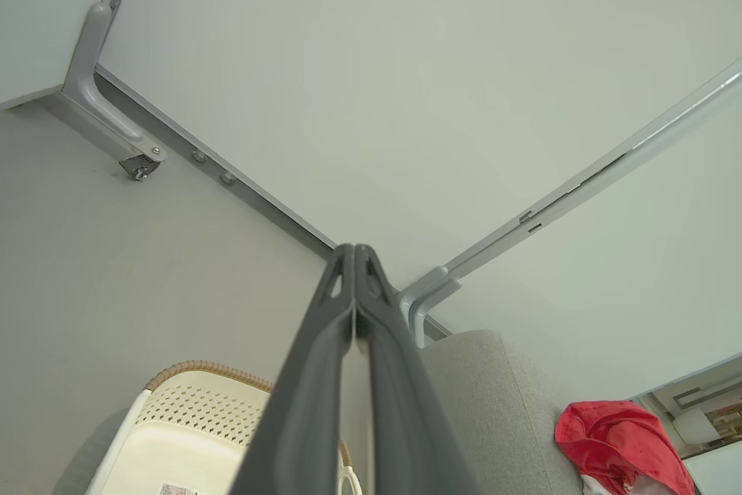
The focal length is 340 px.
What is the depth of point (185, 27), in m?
0.649
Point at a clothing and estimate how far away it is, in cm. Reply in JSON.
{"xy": [619, 450], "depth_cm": 44.4}
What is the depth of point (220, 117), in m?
0.753
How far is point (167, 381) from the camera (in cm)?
38.2
